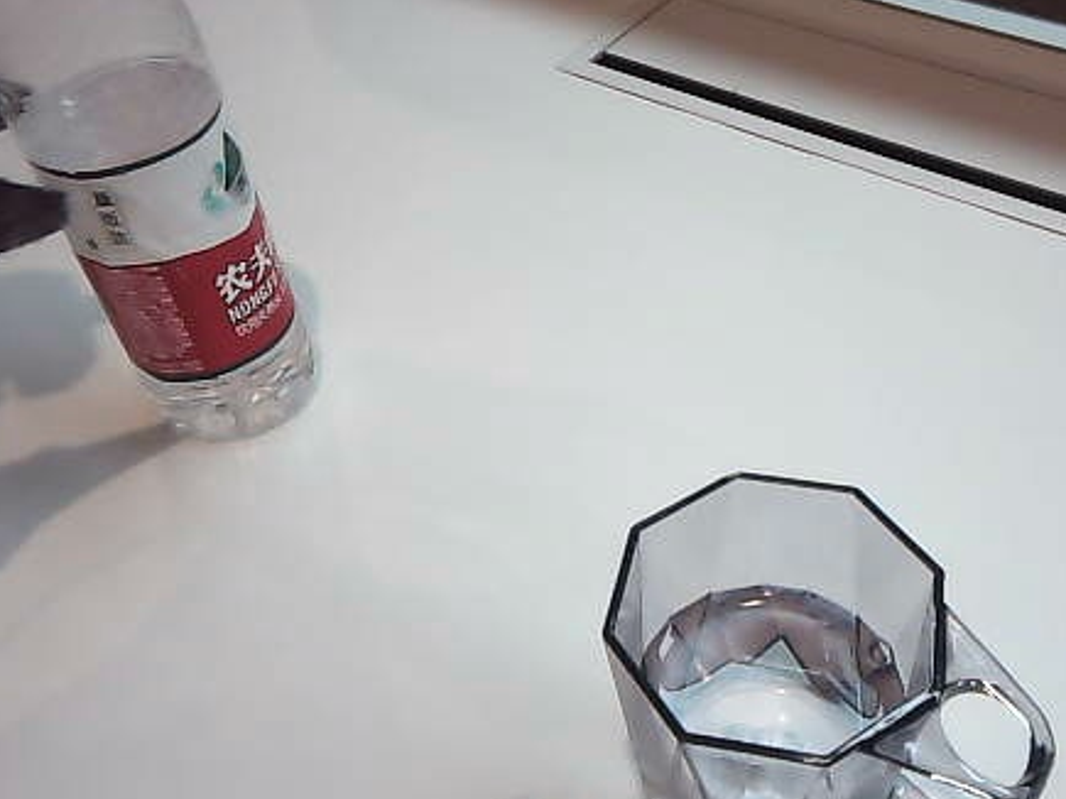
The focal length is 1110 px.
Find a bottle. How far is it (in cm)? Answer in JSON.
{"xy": [133, 160], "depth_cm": 34.7}
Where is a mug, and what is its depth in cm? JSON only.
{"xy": [780, 662], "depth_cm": 33.7}
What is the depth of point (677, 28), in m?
0.66
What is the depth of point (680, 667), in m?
0.33
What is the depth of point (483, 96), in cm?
61.0
